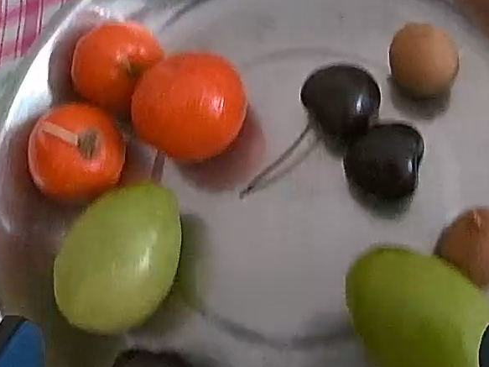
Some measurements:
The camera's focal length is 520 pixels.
Pushing the pale green oval fruit at pixel (118, 254) away from the dark fruit at pixel (384, 159): right or left, camera view? left
To grab the dark fruit at pixel (384, 159), should the gripper move toward the right or left side of the image? right
Moving the pale green oval fruit at pixel (118, 254) which way, right or left, would make it more off-centre in the picture? left
